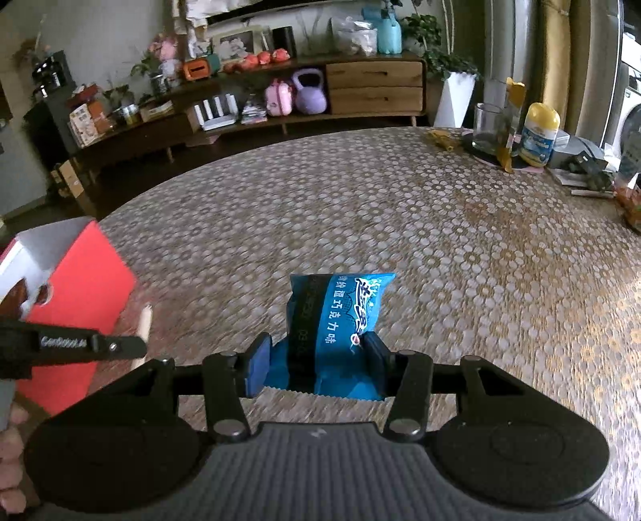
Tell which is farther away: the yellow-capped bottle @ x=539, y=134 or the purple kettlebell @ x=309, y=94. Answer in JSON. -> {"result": "purple kettlebell"}
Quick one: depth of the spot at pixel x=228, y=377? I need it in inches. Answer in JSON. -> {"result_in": 3.1}
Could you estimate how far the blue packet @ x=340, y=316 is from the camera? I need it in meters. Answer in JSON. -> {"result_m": 0.133}
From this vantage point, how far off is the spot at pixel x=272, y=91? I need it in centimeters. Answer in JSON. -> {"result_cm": 142.7}
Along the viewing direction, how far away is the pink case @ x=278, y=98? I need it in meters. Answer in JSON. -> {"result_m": 1.446}
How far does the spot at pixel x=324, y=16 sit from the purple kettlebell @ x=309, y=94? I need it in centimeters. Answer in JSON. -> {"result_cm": 57.9}
